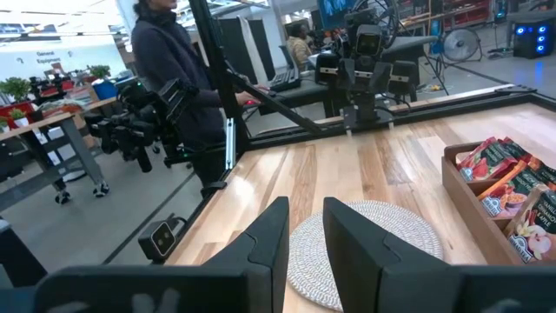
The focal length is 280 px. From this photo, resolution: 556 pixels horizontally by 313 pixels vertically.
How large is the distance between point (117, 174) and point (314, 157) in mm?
3744

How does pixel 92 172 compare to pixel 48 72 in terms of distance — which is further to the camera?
pixel 48 72

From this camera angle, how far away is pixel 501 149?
0.368 metres

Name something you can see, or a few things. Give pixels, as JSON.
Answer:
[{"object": "person", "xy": [174, 60]}]

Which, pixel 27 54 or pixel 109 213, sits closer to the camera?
pixel 109 213

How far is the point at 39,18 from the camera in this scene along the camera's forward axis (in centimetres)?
375.2

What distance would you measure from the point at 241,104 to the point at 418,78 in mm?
460

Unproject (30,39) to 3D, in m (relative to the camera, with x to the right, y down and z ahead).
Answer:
(-3.268, -1.566, 3.677)

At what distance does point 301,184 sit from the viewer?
0.567 m

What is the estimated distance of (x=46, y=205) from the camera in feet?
10.667

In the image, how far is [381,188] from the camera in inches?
19.14

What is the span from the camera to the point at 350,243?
0.247ft

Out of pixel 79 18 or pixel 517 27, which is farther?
pixel 79 18

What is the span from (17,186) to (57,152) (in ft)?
1.727

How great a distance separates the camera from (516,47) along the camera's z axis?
3809mm

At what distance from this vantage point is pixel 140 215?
2425mm

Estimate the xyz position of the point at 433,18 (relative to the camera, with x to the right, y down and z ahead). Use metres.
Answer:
(2.386, -2.152, 4.296)

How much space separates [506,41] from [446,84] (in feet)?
5.020
